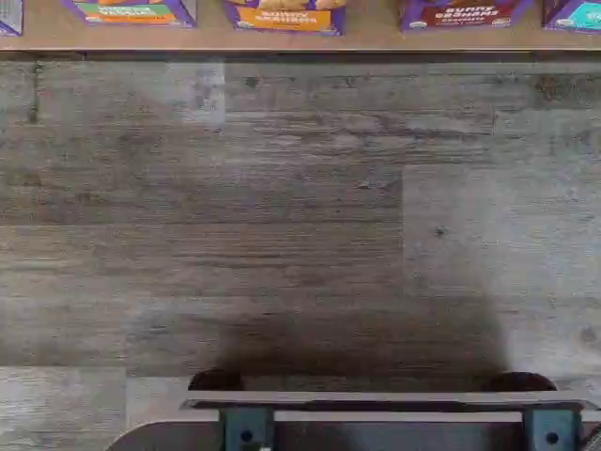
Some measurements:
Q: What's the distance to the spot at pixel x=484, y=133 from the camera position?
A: Estimated at 78.6cm.
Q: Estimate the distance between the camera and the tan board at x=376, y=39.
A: Roughly 72.0cm from the viewpoint.
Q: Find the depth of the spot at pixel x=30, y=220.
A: Roughly 80.3cm from the viewpoint.
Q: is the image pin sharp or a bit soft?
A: a bit soft
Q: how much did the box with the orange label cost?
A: Can't tell the price from the photo.
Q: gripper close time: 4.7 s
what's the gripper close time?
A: 4.7 s
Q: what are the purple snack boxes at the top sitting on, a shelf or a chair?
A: Shelf
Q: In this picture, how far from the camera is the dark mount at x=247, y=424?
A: Roughly 49.8cm from the viewpoint.
